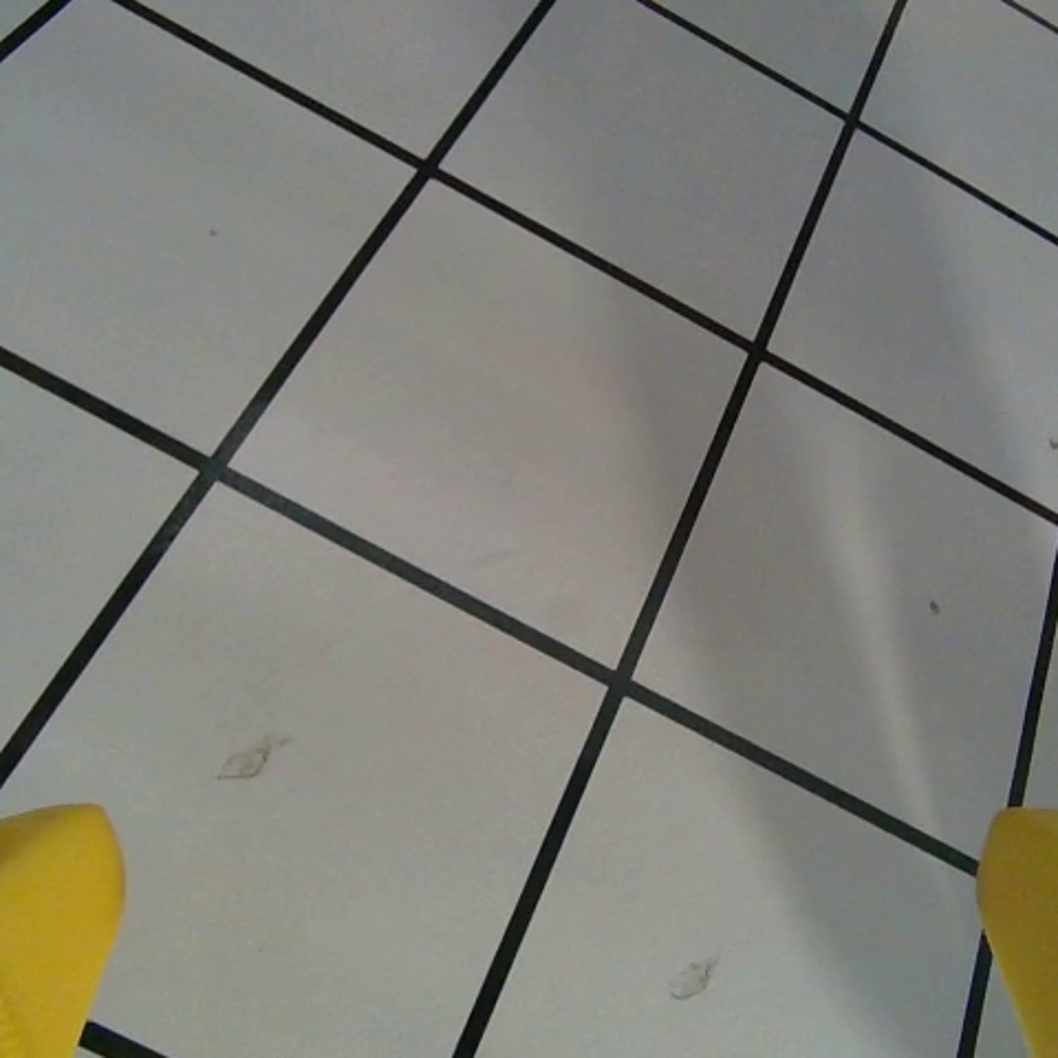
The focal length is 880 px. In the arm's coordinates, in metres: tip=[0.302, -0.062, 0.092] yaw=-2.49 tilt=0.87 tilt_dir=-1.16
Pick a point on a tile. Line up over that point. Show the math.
Tile: at (322, 902)
Where the gripper would land: (426, 861)
Offset right in the picture ≈ -0.019 m
Offset up in the picture ≈ -0.007 m
Picture right, in the arm's axes = (cos(yaw), sin(yaw)) = (cos(-2.49), sin(-2.49)) = (-0.795, -0.606)
Picture up, in the arm's axes = (-sin(yaw), cos(yaw)) = (0.606, -0.795)
Move = offset right × picture right + offset up × picture up = -0.019 × (-0.795, -0.606) + (-0.007) × (0.606, -0.795) = (0.011, 0.017) m
Goal = tip + move = (0.302, -0.062) + (0.011, 0.017) = (0.313, -0.045) m
Distance to move = √(0.011² + 0.017²) = 0.02025 m
Lined up already (within 0.02 m)? 0.02025 ≥ 0.02, so no
